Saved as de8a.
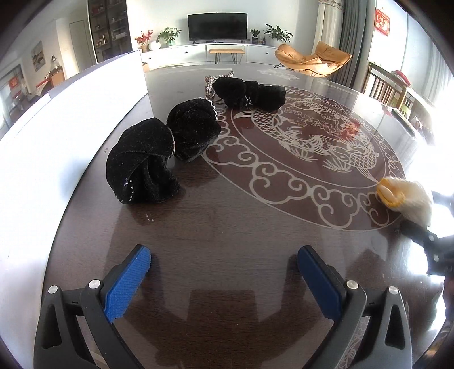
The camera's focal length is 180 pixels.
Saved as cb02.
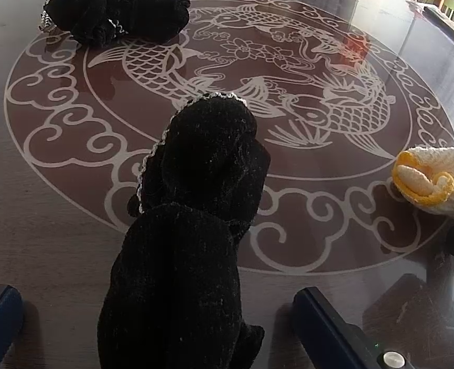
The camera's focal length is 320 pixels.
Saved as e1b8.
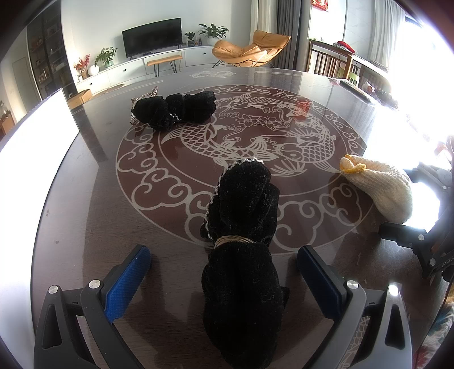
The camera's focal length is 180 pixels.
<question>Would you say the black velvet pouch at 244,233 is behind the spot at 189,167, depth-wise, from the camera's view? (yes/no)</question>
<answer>no</answer>
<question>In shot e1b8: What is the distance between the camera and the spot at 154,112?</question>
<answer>17.2 cm.</answer>
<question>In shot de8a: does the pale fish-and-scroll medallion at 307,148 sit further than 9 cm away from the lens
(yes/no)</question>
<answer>yes</answer>
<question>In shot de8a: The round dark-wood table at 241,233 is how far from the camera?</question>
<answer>Close to 12.4 cm.</answer>
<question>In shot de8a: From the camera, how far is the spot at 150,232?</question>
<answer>Roughly 12.4 cm from the viewpoint.</answer>
